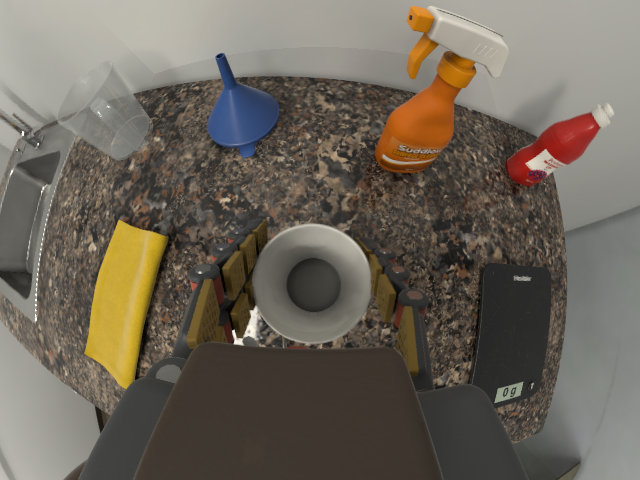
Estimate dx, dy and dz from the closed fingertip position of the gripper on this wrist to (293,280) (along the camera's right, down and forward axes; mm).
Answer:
(-21, 28, 72)

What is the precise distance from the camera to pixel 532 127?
0.338 metres

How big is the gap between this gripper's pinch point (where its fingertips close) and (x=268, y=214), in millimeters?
154

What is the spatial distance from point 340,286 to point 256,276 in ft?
0.367

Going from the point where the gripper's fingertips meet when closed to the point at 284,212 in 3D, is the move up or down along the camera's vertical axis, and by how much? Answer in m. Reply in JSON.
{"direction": "up", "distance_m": 0.047}

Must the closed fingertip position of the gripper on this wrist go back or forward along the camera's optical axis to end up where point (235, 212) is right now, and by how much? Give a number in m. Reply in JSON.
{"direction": "forward", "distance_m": 0.135}

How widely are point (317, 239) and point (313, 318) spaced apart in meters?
0.072

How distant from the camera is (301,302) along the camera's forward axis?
23.6 centimetres

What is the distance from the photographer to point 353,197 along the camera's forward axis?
0.311 metres

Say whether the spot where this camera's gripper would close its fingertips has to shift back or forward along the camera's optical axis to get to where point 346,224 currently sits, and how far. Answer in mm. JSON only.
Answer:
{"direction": "forward", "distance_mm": 135}

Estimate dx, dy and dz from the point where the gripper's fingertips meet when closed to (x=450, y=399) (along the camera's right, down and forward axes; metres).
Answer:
(0.033, 0.022, -0.128)

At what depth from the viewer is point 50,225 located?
0.958 ft

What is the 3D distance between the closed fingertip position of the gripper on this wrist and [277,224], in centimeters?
14.5

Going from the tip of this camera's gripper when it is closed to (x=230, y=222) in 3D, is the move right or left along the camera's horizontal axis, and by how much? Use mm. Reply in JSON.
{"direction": "left", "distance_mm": 110}

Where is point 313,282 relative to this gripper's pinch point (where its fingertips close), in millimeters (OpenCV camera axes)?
(-1, 30, 72)

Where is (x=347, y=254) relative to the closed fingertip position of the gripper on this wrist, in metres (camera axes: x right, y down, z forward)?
(0.025, -0.002, 0.007)

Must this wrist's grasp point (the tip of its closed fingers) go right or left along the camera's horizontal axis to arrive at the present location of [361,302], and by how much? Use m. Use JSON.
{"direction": "right", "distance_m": 0.032}

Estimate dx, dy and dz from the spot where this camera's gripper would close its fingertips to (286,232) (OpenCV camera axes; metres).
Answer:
(-0.016, -0.017, -0.017)

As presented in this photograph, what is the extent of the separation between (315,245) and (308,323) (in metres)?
0.062

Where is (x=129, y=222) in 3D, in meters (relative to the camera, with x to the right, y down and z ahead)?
(-0.292, -0.027, 0.298)
